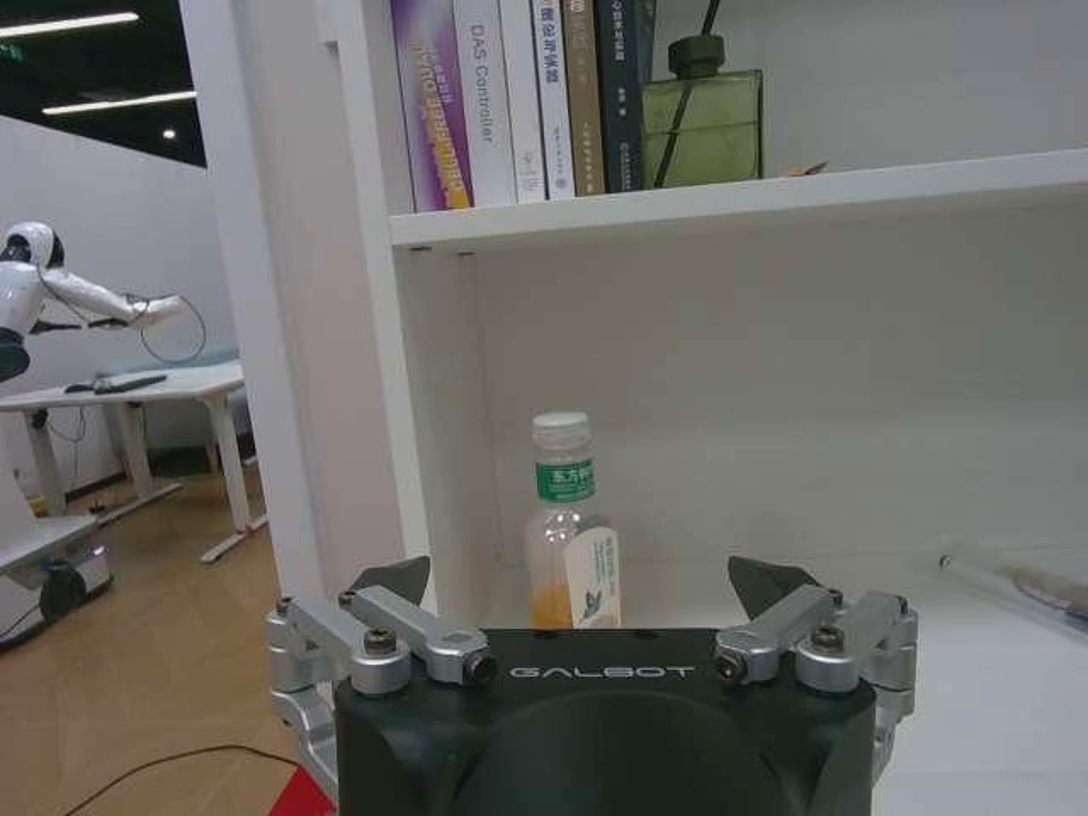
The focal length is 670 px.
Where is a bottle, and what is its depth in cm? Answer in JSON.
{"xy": [572, 548], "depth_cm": 45.4}
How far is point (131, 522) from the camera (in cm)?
330.0
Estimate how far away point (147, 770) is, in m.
1.550
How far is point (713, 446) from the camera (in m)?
0.666
